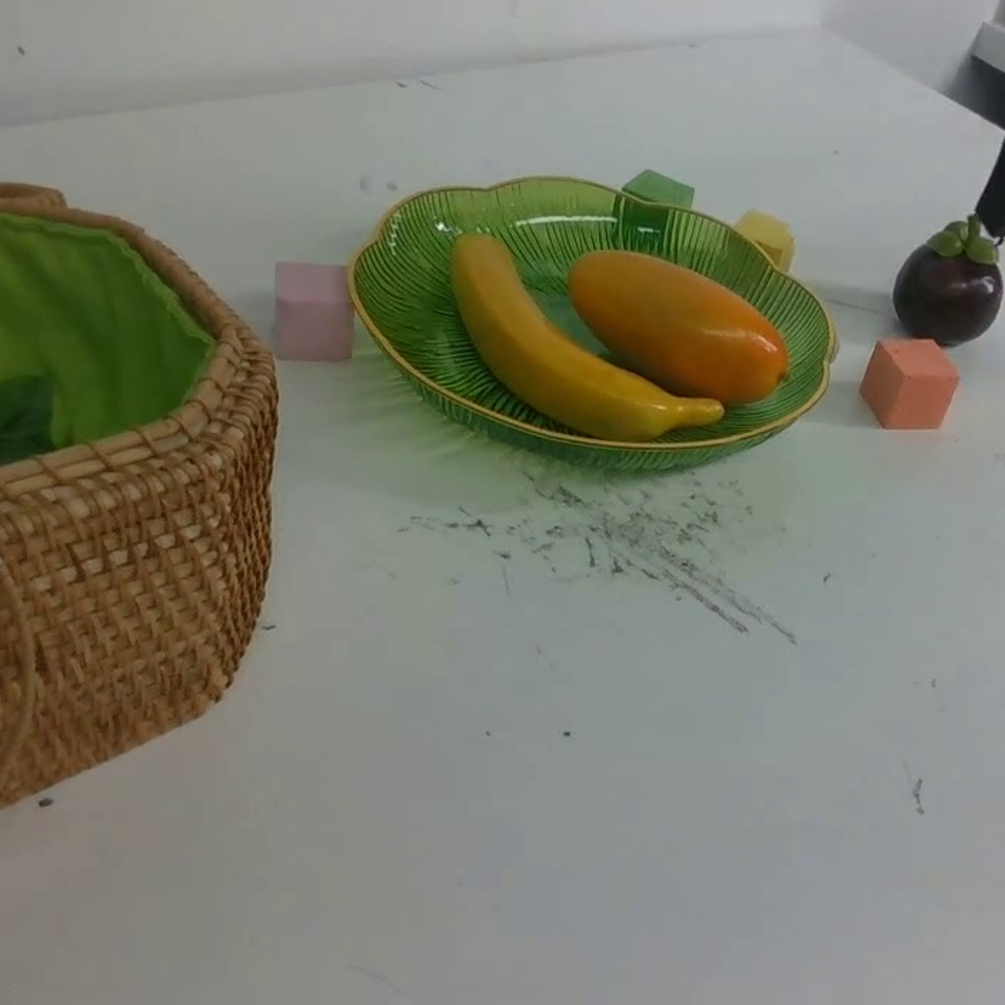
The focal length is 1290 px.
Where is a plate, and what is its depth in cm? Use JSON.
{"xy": [559, 216], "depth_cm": 73.0}
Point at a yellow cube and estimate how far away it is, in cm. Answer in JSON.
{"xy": [762, 228], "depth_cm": 76.2}
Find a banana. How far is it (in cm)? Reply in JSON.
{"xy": [578, 388], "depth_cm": 59.5}
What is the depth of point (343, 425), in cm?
60.7
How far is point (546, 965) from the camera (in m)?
0.421
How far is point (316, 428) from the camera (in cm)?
60.1
